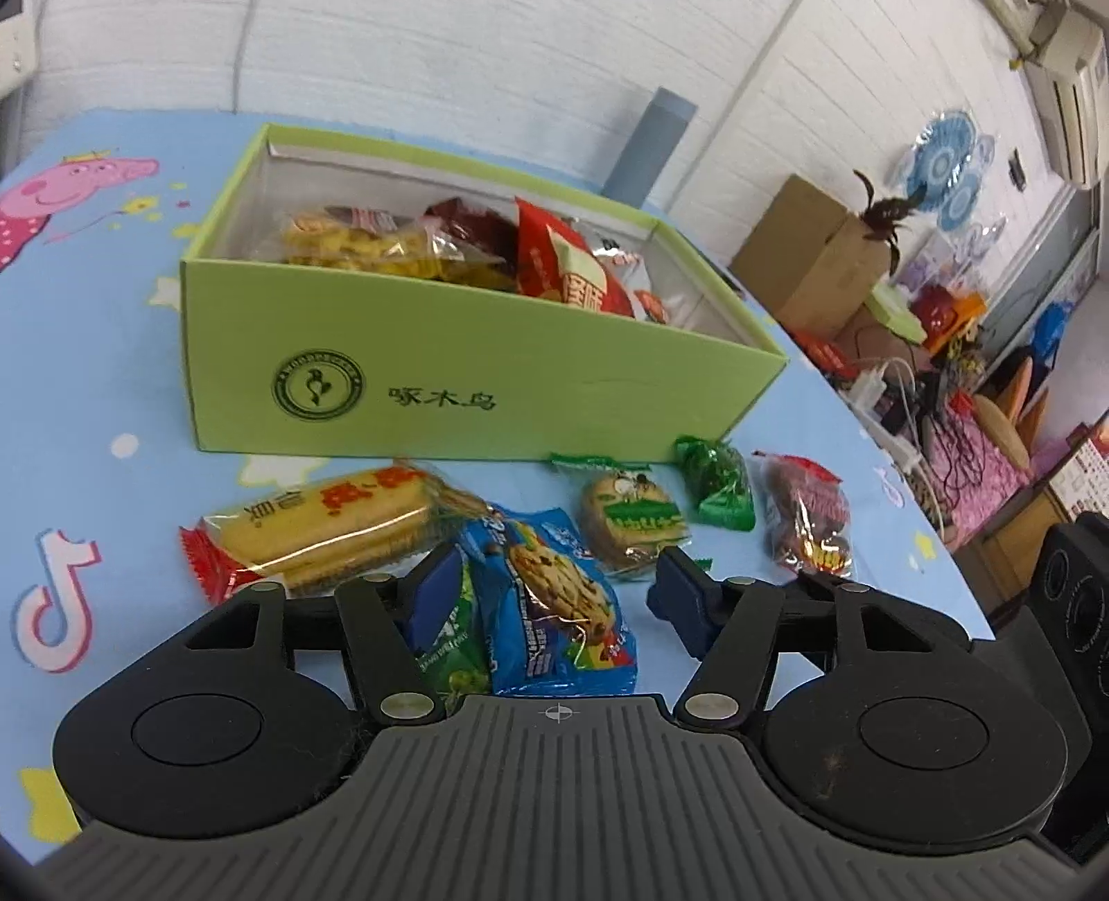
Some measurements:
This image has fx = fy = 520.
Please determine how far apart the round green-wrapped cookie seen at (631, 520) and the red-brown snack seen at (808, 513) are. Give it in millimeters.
Roughly 141 mm.

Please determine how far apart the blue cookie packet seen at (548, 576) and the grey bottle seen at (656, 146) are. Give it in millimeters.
Roughly 602 mm.

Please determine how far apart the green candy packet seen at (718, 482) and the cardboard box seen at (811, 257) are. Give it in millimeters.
Roughly 712 mm.

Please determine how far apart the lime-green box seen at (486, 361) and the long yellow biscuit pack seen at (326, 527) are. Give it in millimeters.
Roughly 87 mm.

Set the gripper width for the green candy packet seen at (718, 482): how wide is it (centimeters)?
Something like 3.6 cm.

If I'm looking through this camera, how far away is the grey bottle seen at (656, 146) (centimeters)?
59.0 cm from the camera.

